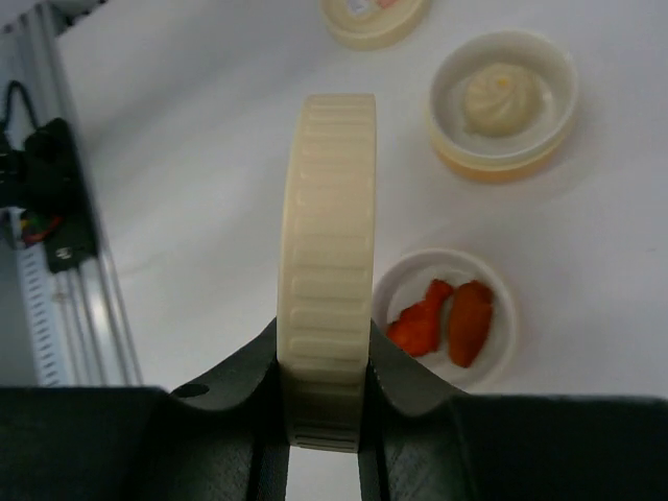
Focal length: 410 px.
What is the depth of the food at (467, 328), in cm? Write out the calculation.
True size ≈ 6.7 cm
Edge pixels: (461, 366), (477, 281)
Apparent size = √((477 - 461)² + (366 - 281)²) = 86 px
Distance from the camera = focal length × true size / apparent size = 410 × 6.7 / 86 = 31.9 cm
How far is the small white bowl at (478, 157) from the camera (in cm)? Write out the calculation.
True size ≈ 11.7 cm
Edge pixels: (491, 181), (513, 30)
Apparent size = √((513 - 491)² + (181 - 30)²) = 153 px
Distance from the camera = focal length × true size / apparent size = 410 × 11.7 / 153 = 31.4 cm
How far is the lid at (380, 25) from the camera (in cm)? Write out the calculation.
True size ≈ 8.9 cm
Edge pixels: (327, 25), (415, 25)
Apparent size = 415 - 327 = 88 px
Distance from the camera = focal length × true size / apparent size = 410 × 8.9 / 88 = 41.5 cm
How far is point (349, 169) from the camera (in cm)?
9.3
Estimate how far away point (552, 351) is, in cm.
31.9
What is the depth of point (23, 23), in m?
0.589
